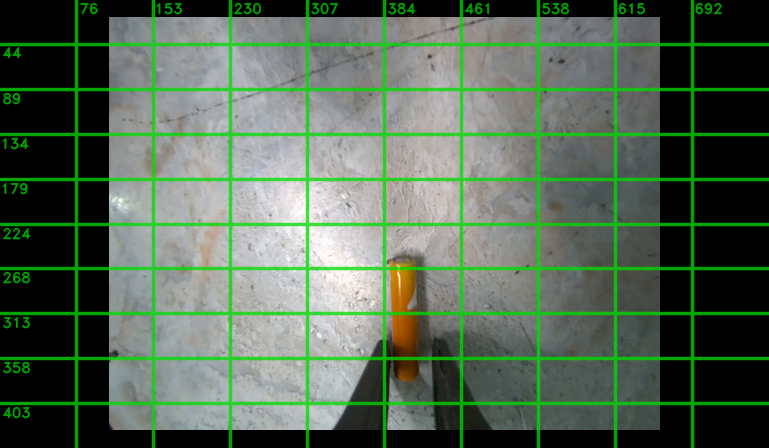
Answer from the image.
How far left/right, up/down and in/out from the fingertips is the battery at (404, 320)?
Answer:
Left by 0.0 inches / up by 0.6 inches / forward by 0.1 inches.
